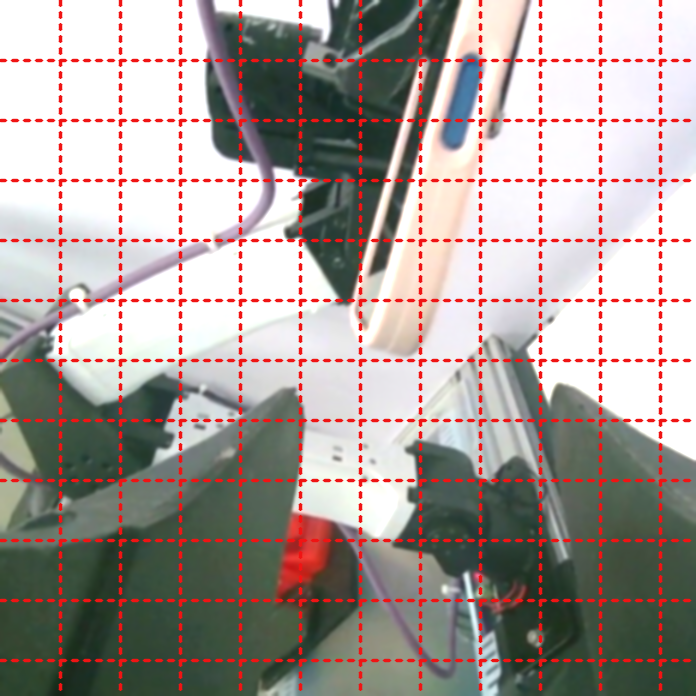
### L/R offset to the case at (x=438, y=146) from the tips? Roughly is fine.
Something like 3 mm to the right.

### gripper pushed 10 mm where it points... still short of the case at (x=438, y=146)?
yes

